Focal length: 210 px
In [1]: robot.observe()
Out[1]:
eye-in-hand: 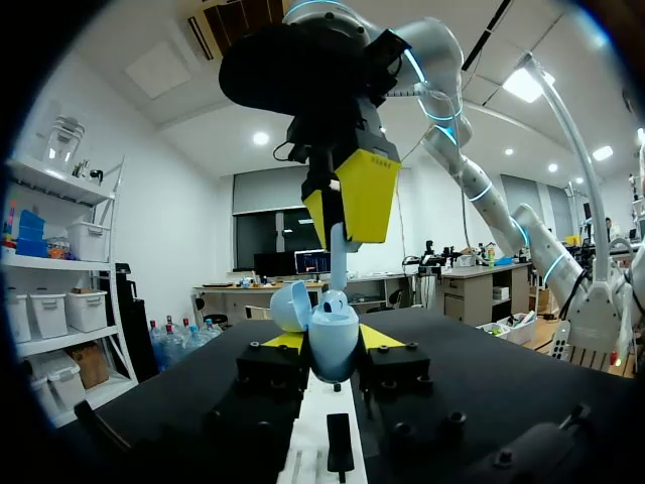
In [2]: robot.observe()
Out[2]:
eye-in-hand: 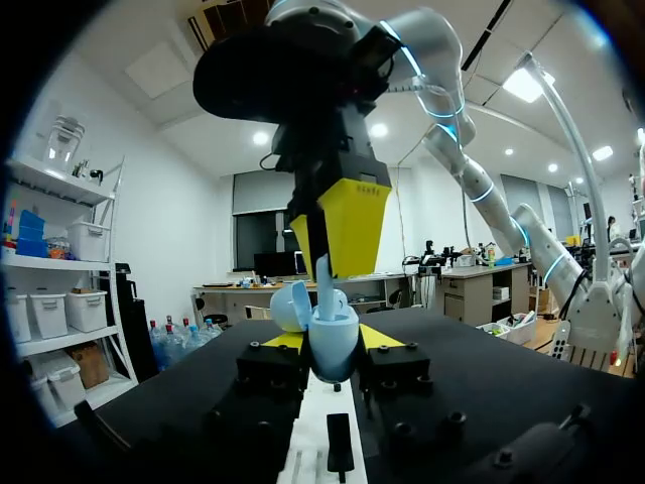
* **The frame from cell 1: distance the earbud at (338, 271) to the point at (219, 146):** 2.91 m.
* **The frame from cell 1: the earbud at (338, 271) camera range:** 0.10 m.
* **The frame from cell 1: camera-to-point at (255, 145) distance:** 2.41 m.
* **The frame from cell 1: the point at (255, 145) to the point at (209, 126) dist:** 0.72 m.
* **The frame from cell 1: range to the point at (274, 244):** 3.16 m.
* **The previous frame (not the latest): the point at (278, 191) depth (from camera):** 3.19 m.
